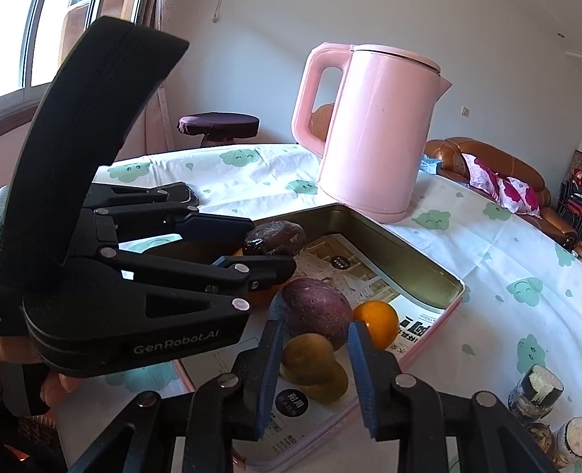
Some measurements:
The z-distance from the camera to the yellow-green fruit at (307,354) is 4.4 in.
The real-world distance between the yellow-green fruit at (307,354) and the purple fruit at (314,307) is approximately 1.4 in.
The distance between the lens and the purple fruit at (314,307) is 5.6 in.
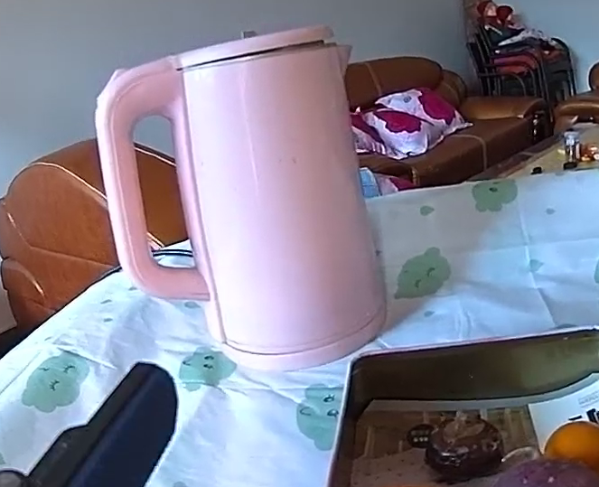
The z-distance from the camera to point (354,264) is 15.8 in.
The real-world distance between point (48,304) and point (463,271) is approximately 65.1 in.
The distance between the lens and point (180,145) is 14.5 in.
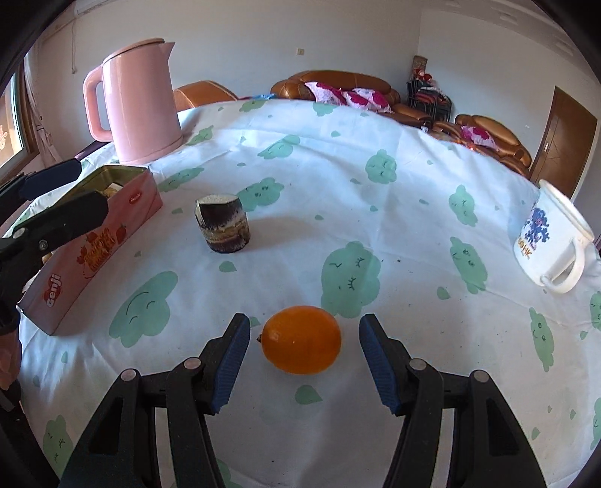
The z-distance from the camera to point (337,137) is 11.9 in.
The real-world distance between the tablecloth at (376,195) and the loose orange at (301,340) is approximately 7.3 in.
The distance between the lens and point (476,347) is 4.8 in.
